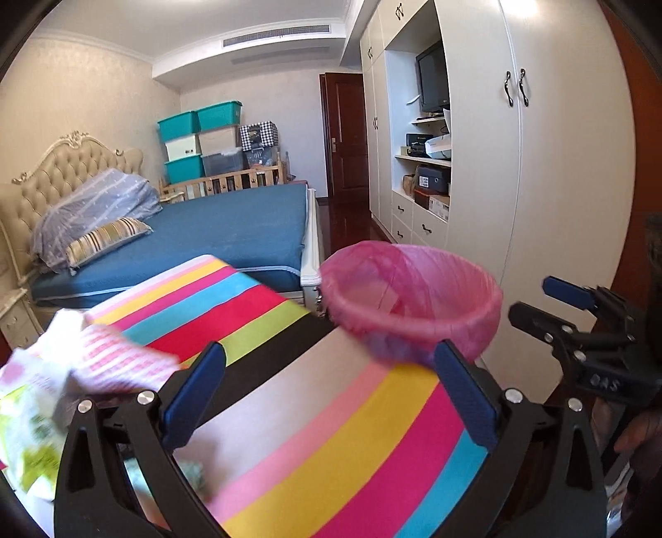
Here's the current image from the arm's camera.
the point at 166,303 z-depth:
33.9 centimeters
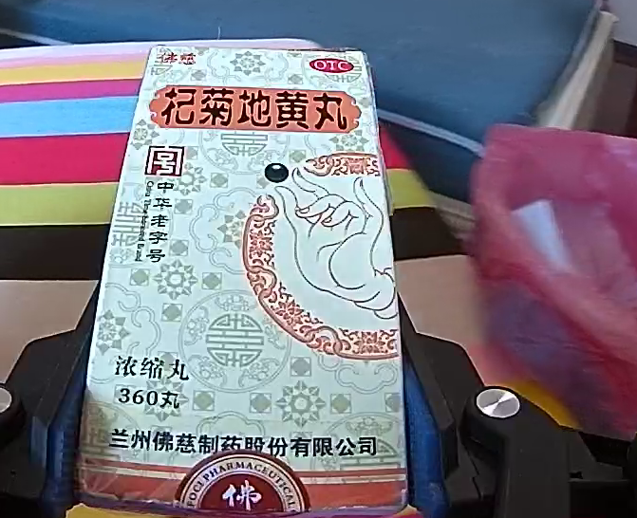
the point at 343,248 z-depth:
10.7 centimeters
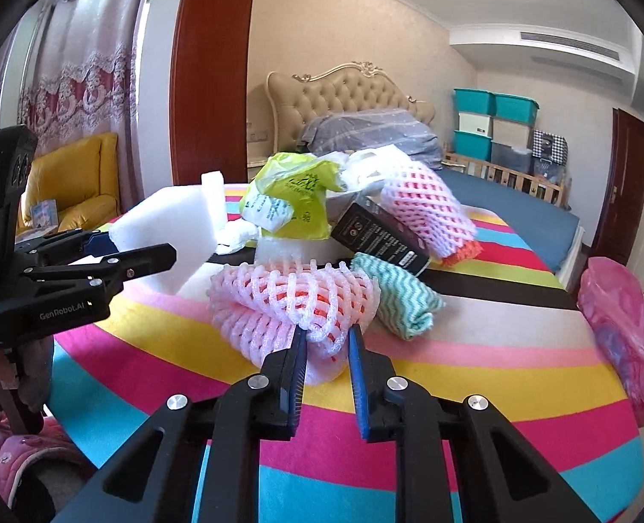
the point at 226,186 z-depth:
60.4 centimeters
